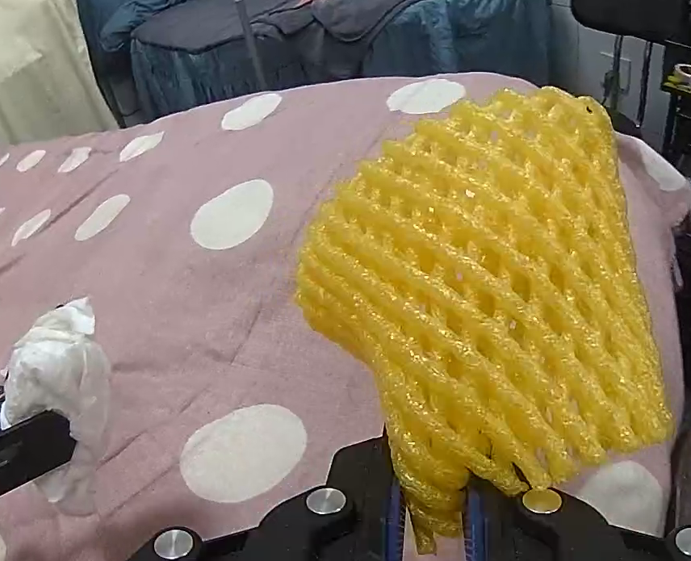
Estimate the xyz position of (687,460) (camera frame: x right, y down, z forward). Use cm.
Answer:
(16.8, 9.3, 19.5)

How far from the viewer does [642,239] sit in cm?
25.0

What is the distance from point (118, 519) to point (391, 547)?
0.630 ft

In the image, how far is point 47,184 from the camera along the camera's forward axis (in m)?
0.675

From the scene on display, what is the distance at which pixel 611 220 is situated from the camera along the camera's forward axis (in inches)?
3.53

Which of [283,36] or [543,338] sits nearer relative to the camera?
[543,338]

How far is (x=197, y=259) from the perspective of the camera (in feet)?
1.154

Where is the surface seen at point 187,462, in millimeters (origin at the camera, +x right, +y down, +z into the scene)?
(-86, 94, 242)

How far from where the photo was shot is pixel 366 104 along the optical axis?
0.426m

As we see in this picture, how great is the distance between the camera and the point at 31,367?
0.466ft

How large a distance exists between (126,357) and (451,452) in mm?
275

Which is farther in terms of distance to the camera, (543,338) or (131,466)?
(131,466)

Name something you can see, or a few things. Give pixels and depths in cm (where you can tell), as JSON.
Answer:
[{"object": "yellow foam fruit net", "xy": [480, 295]}, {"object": "black stool", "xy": [629, 5], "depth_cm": 76.9}]

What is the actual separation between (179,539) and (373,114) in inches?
15.12

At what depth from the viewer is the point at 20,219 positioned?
61.2cm

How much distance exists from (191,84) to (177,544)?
156.4cm

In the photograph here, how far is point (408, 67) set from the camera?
839mm

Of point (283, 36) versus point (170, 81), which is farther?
point (170, 81)
